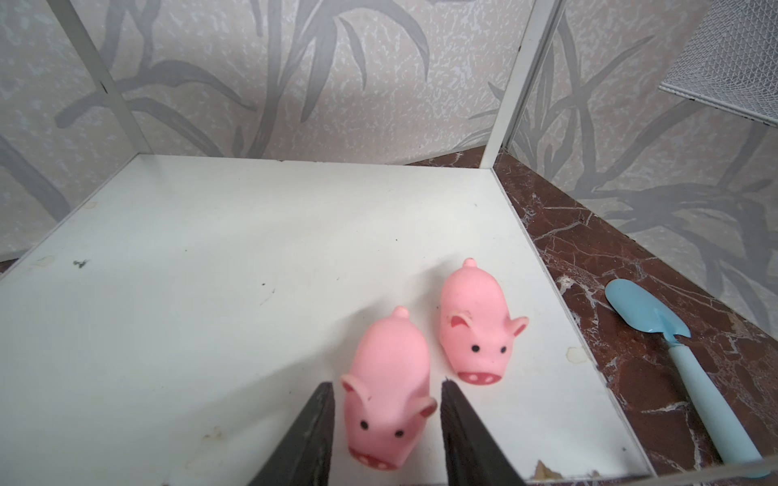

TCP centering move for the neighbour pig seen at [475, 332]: 3.6 centimeters right; 0.8 centimeters up
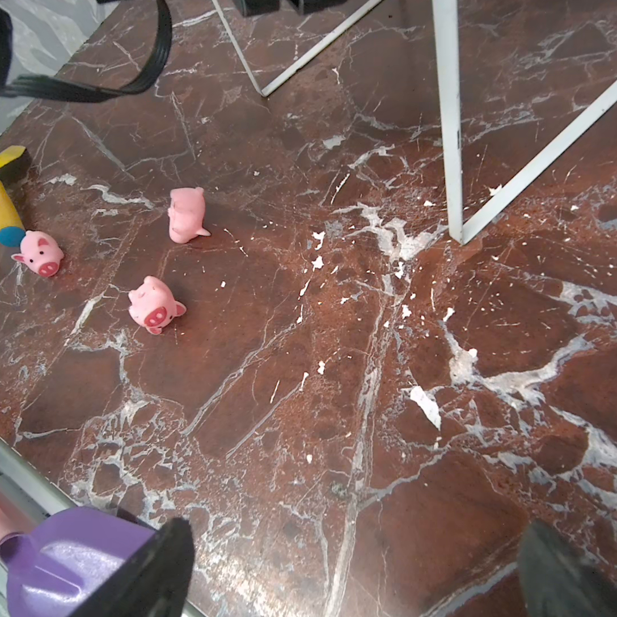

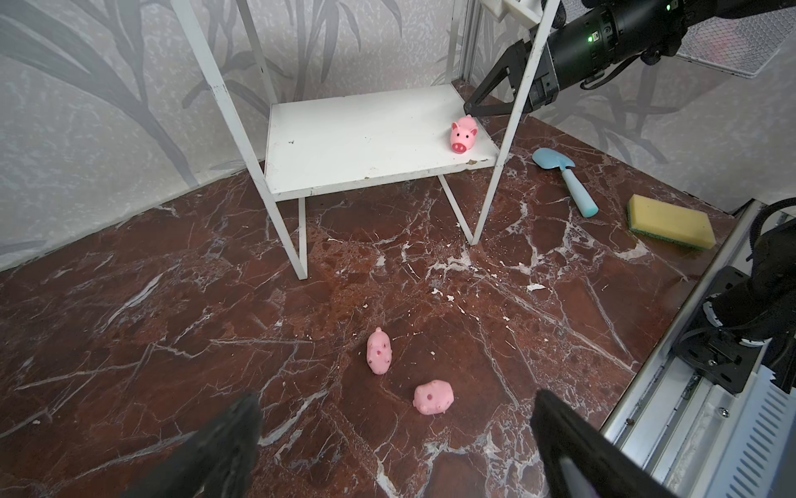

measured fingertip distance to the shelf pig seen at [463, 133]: 32.3 centimeters
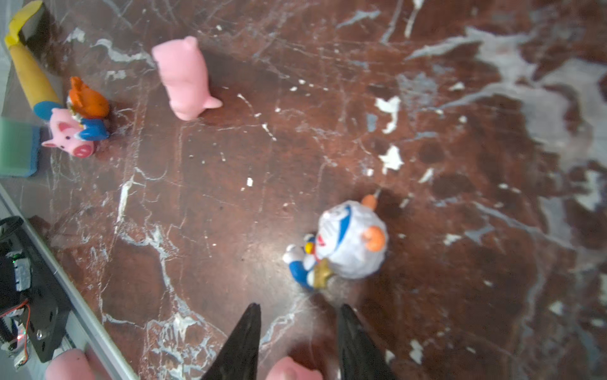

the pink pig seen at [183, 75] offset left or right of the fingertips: 6.2 centimeters left
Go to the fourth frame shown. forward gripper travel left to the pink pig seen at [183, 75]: 7.6 centimeters
